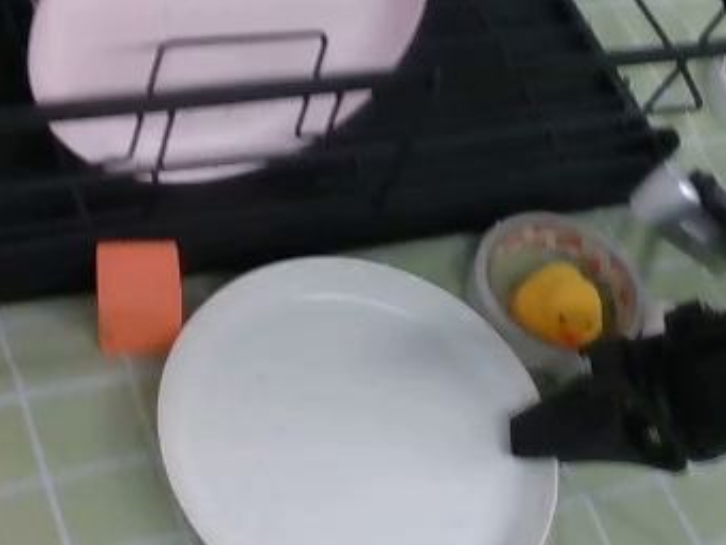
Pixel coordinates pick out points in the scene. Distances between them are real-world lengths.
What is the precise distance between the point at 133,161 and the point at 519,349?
0.215 m

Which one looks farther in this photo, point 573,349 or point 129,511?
point 573,349

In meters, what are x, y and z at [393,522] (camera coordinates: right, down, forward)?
(0.014, 0.117, 0.598)

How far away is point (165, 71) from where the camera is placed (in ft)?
1.965

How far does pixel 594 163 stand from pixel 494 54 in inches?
3.61

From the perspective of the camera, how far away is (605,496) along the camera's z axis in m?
0.643

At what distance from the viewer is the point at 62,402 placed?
22.78 inches

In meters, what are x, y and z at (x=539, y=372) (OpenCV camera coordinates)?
(0.092, 0.052, 0.665)

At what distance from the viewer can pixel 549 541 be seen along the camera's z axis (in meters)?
0.620

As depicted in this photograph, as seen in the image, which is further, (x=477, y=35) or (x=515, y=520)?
(x=477, y=35)

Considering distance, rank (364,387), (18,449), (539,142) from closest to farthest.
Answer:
(18,449) < (364,387) < (539,142)

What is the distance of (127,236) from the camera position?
1.970 feet

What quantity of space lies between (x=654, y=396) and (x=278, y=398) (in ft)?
0.597

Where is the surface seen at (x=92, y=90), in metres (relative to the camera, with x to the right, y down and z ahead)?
(-0.121, -0.082, 0.588)

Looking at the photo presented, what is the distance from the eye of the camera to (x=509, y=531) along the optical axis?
0.608 m

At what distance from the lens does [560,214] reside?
74.8 cm

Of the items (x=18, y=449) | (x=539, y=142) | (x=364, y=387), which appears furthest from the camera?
(x=539, y=142)

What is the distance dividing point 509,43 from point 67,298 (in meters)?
0.315

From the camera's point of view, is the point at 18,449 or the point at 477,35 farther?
the point at 477,35

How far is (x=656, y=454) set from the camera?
1.791ft

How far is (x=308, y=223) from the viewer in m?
0.650

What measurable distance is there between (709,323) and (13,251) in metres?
0.301

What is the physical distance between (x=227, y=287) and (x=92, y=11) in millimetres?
140
